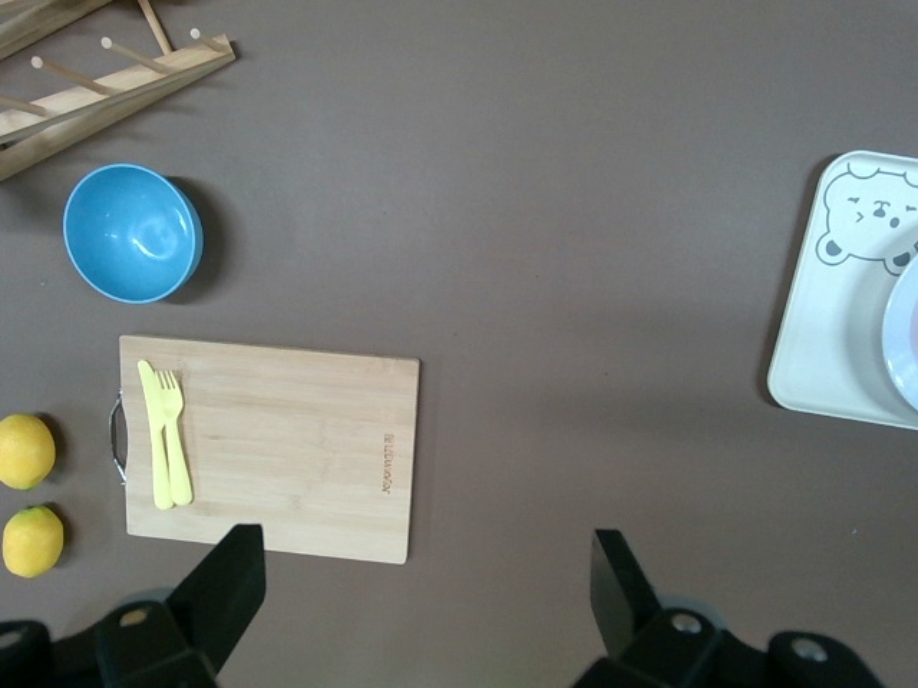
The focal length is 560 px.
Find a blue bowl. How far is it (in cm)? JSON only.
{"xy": [132, 228], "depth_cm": 57.4}
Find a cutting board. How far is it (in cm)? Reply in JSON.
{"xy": [297, 436], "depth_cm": 61.1}
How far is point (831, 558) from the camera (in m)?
0.619
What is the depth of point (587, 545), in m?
0.631
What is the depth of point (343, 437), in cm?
60.9
